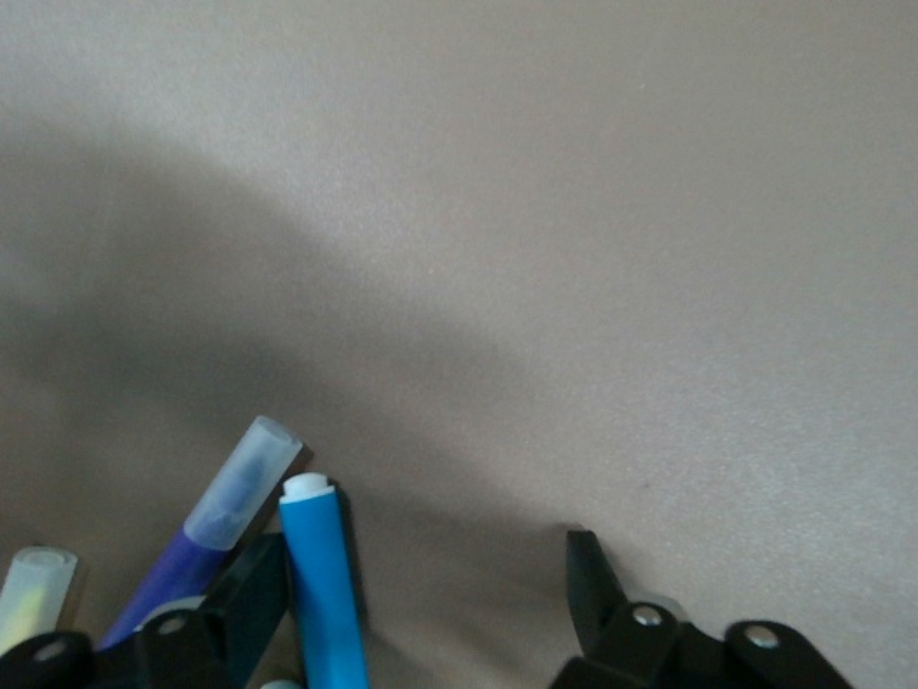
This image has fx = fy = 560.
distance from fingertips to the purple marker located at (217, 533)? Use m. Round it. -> 0.06 meters
